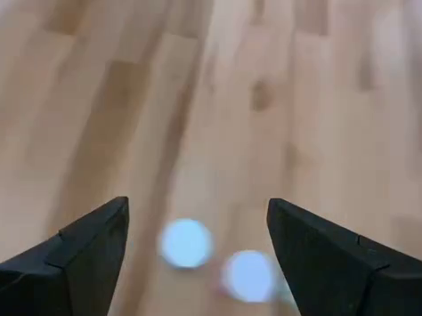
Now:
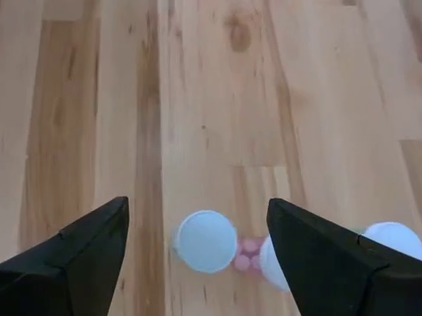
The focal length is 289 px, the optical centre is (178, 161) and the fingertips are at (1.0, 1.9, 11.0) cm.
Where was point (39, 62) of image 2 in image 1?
[97, 91]
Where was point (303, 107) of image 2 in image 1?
[305, 168]
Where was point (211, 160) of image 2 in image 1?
[214, 197]
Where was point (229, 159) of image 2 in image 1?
[231, 200]
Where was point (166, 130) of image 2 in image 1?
[182, 166]
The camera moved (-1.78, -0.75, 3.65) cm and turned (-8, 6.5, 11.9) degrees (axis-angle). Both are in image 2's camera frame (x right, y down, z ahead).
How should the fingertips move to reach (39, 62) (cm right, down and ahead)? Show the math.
Match in image 1: (97, 91)
Lens distortion: small
Without the rotation = (97, 91) rotated by (8, -6.5, -11.9) degrees = (38, 66)
Parallax in y = 66 - 62 = 4 px, too small to triangulate
Depth by eye ≈ 20.4 cm
Right of the camera = (x - centre x) · depth / focal length = (39 - 178) · 20.4 / 289 = -9.8 cm
Down from the camera = (y - centre y) · depth / focal length = (62 - 161) · 20.4 / 289 = -7.0 cm
From the fingertips = (right, down, depth) - fingertips = (-9.8, -7.0, 20.4) - (1.0, 1.9, 11.0) = (-10.8, -8.9, 9.4) cm
Between the fingers? no
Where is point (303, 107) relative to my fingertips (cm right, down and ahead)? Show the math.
Match in image 1: (305, 168)
Lens distortion: small
Without the rotation = (305, 168) rotated by (8, -6.5, -11.9) degrees = (264, 106)
Parallax in x = 264 - 303 = -39 px
Pixels from centre = 264 - 178 = 86 px
Depth = (focal length · move right - pixels from centre · move ahead) / parallax = (289 · (-1.78) - 86 · 3.65) / (-39) = (-514.42 - 313.9) / (-39) = -828.32 / (-39) = 21.2 cm
Right of the camera = (x - centre x) · depth / focal length = (303 - 178) · 21.2 / 289 = 9.2 cm
Down from the camera = (y - centre y) · depth / focal length = (107 - 161) · 21.2 / 289 = -4.0 cm
From the fingertips = (right, down, depth) - fingertips = (9.2, -4.0, 21.2) - (1.0, 1.9, 11.0) = (8.2, -5.9, 10.2) cm
Between the fingers? no
